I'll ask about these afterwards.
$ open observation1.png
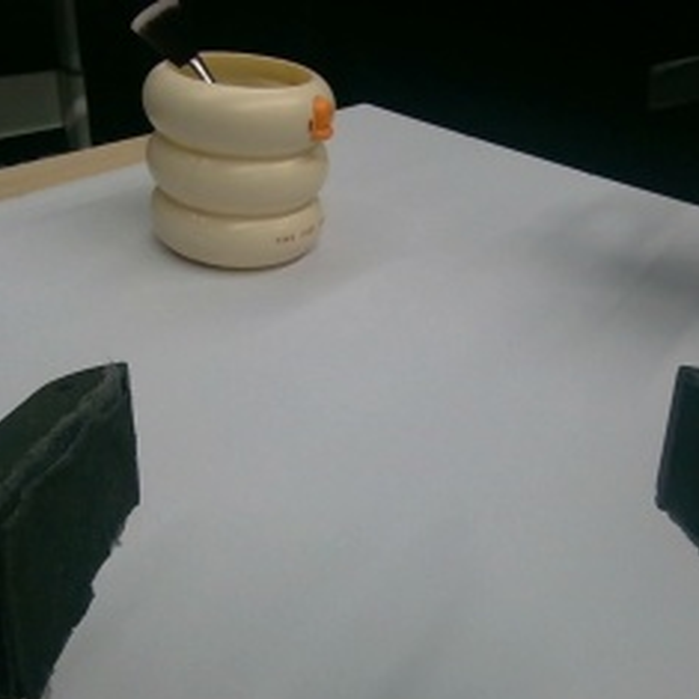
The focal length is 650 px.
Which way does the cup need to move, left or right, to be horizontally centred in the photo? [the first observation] right
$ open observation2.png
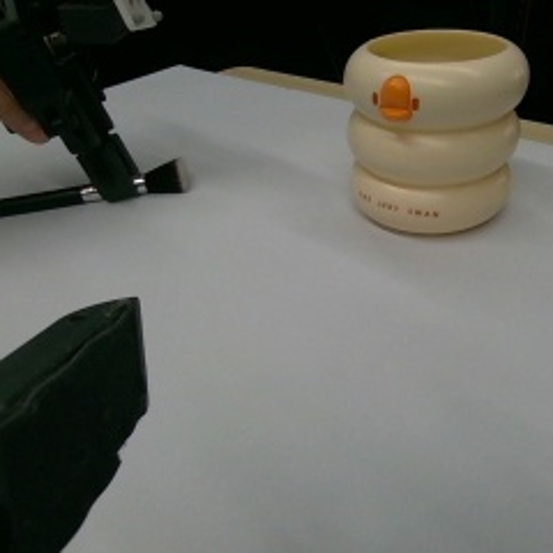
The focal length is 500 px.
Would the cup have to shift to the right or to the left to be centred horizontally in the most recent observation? left
